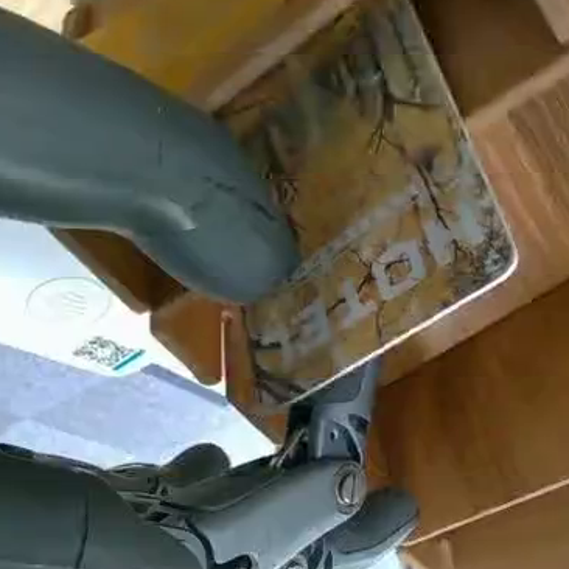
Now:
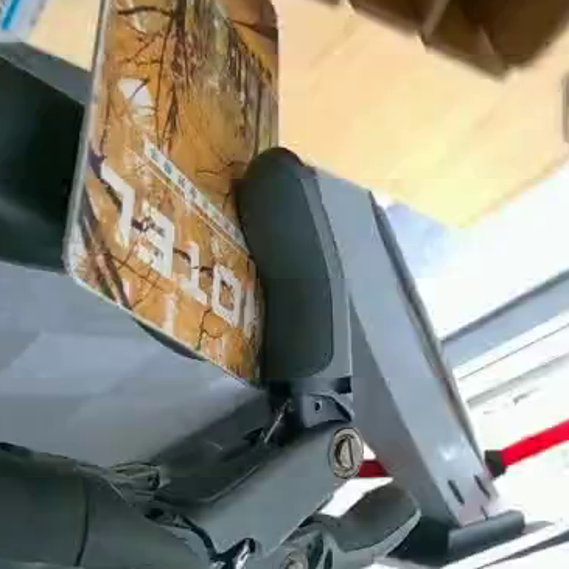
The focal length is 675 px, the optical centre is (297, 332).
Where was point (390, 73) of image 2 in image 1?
hidden
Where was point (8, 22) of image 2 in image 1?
[120, 367]
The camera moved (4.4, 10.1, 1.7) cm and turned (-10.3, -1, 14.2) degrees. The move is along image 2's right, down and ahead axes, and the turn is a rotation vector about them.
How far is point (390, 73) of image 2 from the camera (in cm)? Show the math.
In image 1: hidden, so can't triangulate
Estimated depth ≈ 40.6 cm
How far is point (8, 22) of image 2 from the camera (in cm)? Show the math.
In image 1: (120, 367)
Lens distortion: small
Without the rotation = (120, 367) rotated by (10.3, 1, -14.2) degrees = (131, 288)
Shift in y = 288 - 22 = 266 px
Pixels from centre = 288 - 332 = -44 px
Depth = (focal length · move down - pixels from centre · move ahead) / shift = (675 · 10.1 - (-44) · 1.7) / 266 = (6817.5 - (-74.8)) / 266 = 6892.3 / 266 = 25.9 cm
